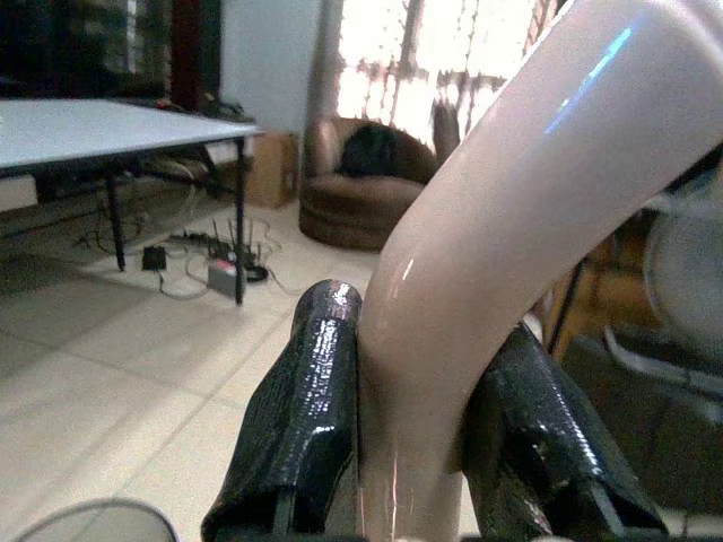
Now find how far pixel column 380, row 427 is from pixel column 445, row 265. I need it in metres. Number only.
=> 0.030
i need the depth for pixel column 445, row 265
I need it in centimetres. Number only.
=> 6.2
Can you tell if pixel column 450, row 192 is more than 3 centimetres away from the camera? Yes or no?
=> yes
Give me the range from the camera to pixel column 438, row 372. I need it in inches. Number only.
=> 2.6
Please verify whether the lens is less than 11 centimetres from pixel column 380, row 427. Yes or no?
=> yes
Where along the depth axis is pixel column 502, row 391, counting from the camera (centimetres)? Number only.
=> 6.0
